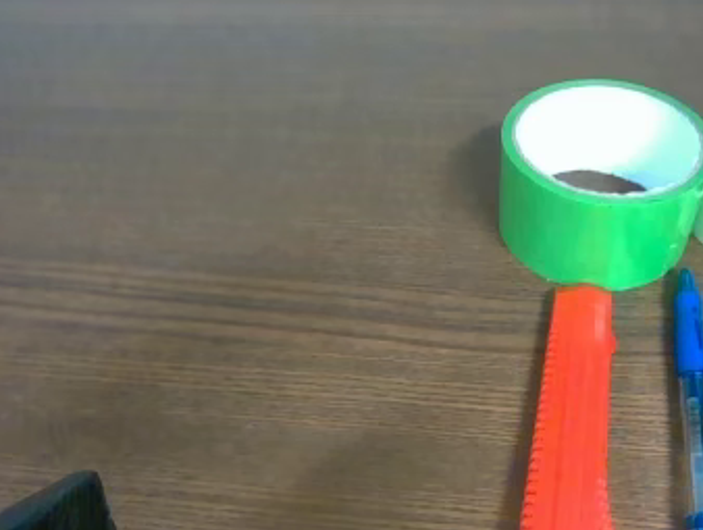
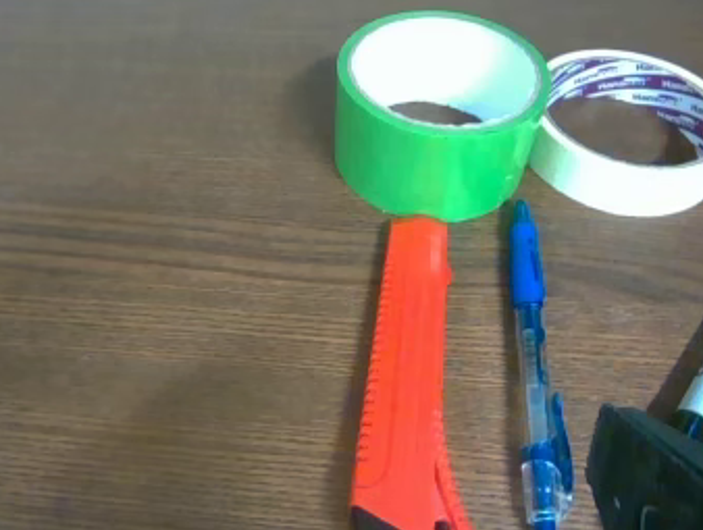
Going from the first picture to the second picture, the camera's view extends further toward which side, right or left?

right

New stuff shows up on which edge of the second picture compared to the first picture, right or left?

right

